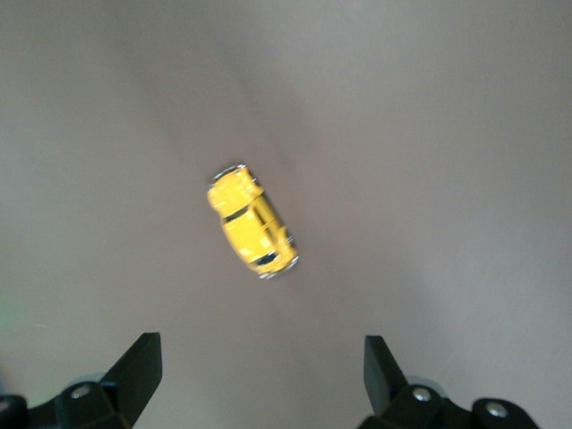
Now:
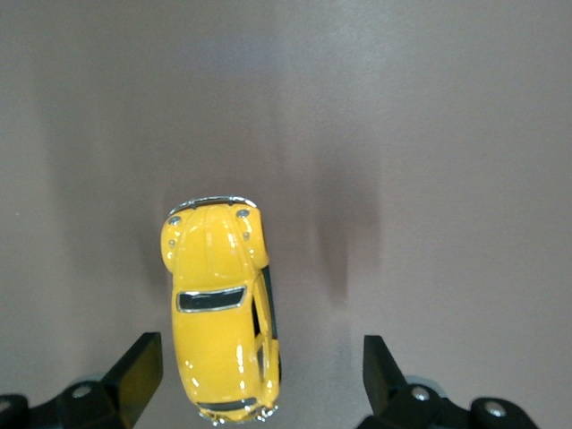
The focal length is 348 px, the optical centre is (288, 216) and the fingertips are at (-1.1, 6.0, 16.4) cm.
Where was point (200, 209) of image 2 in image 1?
[221, 178]
